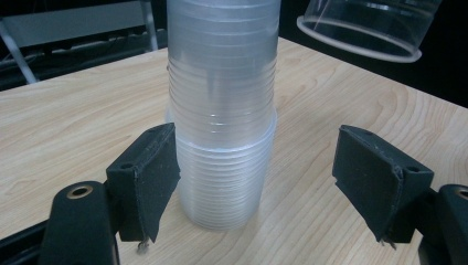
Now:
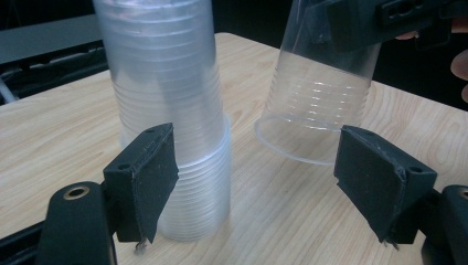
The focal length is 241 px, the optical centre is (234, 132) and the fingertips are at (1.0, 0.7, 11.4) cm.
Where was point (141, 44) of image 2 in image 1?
[206, 29]
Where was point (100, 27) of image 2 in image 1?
[169, 8]
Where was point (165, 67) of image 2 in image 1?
[224, 54]
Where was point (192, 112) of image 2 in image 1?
[243, 96]
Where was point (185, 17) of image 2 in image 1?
[256, 5]
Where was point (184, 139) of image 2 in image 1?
[233, 122]
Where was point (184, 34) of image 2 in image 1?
[252, 21]
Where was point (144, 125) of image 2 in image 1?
[191, 107]
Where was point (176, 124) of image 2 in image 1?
[224, 106]
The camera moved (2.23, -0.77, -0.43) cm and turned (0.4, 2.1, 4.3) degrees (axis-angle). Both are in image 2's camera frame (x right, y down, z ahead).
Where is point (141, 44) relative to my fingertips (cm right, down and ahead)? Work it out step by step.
In image 1: (206, 29)
Lens distortion: small
With the camera's turn undone = (206, 29) rotated by (-0.4, -2.1, -4.3) degrees = (189, 33)
Parallax in x = 189 − 141 = 48 px
Pixels from centre = 189 − 234 = -45 px
Depth = (focal length × move right − pixels from centre × move ahead) ÷ parallax = (241 × 2.23 − (-45) × (-0.43)) ÷ 48 = (537.43 − 19.35) ÷ 48 = 518.08 ÷ 48 = 10.8 cm
Right of the camera = (x − centre x) × depth ÷ focal length = (141 − 234) × 10.8 ÷ 241 = -4.2 cm
Down from the camera = (y − centre y) × depth ÷ focal length = (44 − 132) × 10.8 ÷ 241 = -3.9 cm
From the fingertips = (right, down, depth) − fingertips = (-4.2, -3.9, 10.8) − (1.0, 0.7, 11.4) = (-5.2, -4.6, -0.6) cm
Between the fingers? no
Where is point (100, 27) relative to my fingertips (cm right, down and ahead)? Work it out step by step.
In image 1: (169, 8)
Lens distortion: small
With the camera's turn undone = (169, 8) rotated by (-0.4, -2.1, -4.3) degrees = (151, 14)
Parallax in x = 151 − 100 = 51 px
Pixels from centre = 151 − 234 = -83 px
Depth = (focal length × move right − pixels from centre × move ahead) ÷ parallax = (241 × 2.23 − (-83) × (-0.43)) ÷ 51 = (537.43 − 35.69) ÷ 51 = 501.74 ÷ 51 = 9.8 cm
Right of the camera = (x − centre x) × depth ÷ focal length = (100 − 234) × 9.8 ÷ 241 = -5.4 cm
Down from the camera = (y − centre y) × depth ÷ focal length = (27 − 132) × 9.8 ÷ 241 = -4.3 cm
From the fingertips = (right, down, depth) − fingertips = (-5.4, -4.3, 9.8) − (1.0, 0.7, 11.4) = (-6.4, -5.0, -1.6) cm
Between the fingers? no
